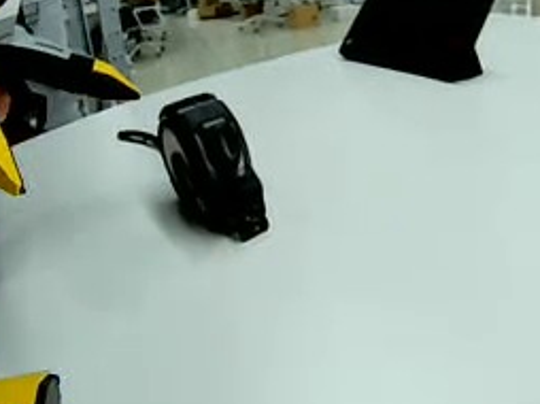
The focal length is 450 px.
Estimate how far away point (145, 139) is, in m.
0.470
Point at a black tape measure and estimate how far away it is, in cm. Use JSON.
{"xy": [200, 141], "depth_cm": 29.0}
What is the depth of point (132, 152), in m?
0.444
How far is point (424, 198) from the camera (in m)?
0.330
